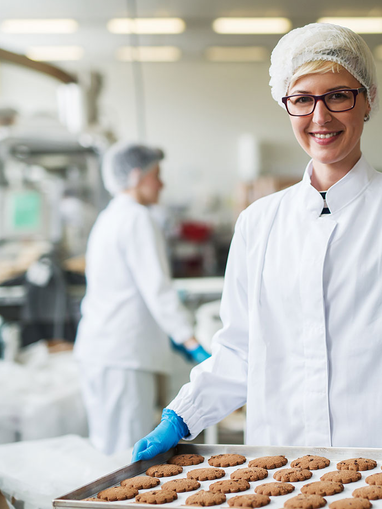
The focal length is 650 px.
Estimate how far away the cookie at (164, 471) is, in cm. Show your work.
Edges: (145, 472), (182, 468)
True span ≈ 6.7 cm
Apparent span = √((182 - 145)² + (472 - 468)²) = 37 px
Depth = focal length · true span / apparent span = 650 · 6.7 / 37 = 117.7 cm
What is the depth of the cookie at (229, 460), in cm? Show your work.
Edges: (207, 462), (246, 458)
True span ≈ 7.1 cm
Apparent span = √((246 - 207)² + (462 - 458)²) = 39 px
Depth = focal length · true span / apparent span = 650 · 7.1 / 39 = 118.3 cm
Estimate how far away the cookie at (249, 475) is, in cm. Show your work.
Edges: (230, 474), (268, 474)
True span ≈ 6.6 cm
Apparent span = 268 - 230 = 38 px
Depth = focal length · true span / apparent span = 650 · 6.6 / 38 = 112.9 cm
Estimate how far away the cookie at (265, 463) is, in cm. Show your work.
Edges: (248, 464), (287, 461)
True span ≈ 7.0 cm
Apparent span = √((287 - 248)² + (464 - 461)²) = 39 px
Depth = focal length · true span / apparent span = 650 · 7.0 / 39 = 116.7 cm
